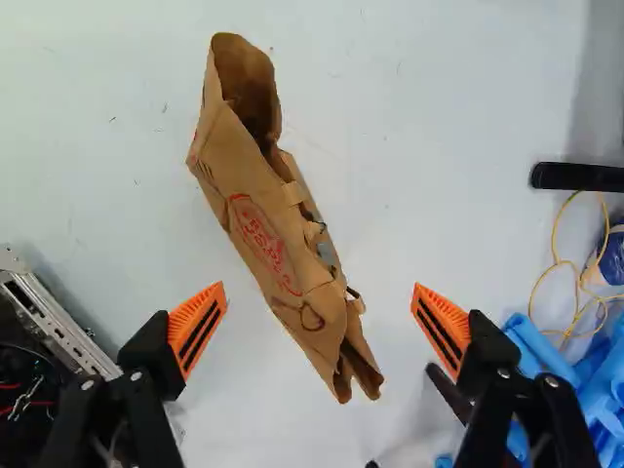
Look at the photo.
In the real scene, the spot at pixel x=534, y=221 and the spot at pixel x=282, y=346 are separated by 0.782 metres, point to point.
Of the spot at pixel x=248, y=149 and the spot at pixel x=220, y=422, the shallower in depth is the spot at pixel x=248, y=149.
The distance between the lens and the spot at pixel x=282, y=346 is 0.617 metres.
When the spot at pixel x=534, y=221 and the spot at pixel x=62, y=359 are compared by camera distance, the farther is the spot at pixel x=534, y=221.
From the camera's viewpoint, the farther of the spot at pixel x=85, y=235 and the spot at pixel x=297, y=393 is the spot at pixel x=297, y=393.
